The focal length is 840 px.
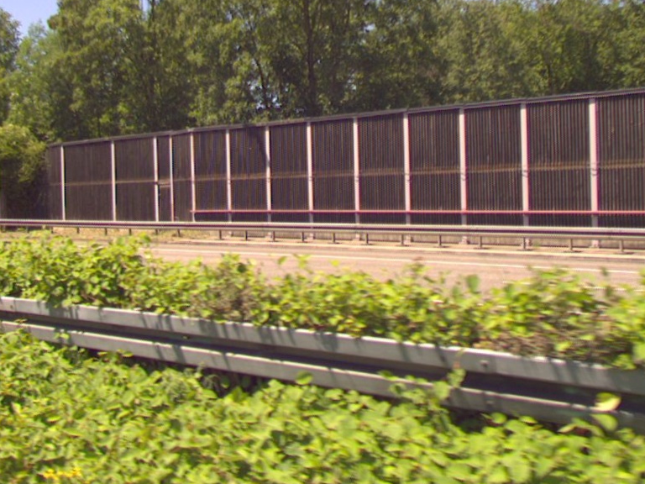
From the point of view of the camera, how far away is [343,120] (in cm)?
2861

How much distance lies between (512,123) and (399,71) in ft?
38.6

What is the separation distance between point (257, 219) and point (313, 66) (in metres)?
7.13

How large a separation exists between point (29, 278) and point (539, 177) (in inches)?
798

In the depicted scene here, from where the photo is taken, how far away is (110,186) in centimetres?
3742

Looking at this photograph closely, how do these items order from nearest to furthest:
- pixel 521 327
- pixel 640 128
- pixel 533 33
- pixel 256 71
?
pixel 521 327 → pixel 640 128 → pixel 256 71 → pixel 533 33

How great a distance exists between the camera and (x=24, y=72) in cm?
4394

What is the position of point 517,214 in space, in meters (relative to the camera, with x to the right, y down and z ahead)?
(5.64, -0.80, 24.90)

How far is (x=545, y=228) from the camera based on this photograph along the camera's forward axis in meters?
24.6

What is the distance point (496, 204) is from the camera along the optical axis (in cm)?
2532

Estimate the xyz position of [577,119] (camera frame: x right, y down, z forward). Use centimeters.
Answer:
(707, -333, 2380)

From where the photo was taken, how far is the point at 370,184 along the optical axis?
28.1m

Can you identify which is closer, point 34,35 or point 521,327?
point 521,327

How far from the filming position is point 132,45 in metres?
42.4

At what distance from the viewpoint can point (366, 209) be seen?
2821 centimetres

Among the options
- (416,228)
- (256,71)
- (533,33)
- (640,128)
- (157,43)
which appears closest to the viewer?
(640,128)

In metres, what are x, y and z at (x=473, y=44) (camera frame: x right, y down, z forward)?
(10.52, -13.50, 59.20)

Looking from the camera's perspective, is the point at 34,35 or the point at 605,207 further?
the point at 34,35

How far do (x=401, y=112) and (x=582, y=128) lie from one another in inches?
398

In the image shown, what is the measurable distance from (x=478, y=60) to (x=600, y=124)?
37265 mm

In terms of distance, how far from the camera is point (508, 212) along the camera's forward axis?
25.1 meters

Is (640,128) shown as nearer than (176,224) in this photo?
Yes

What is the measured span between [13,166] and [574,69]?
57042mm
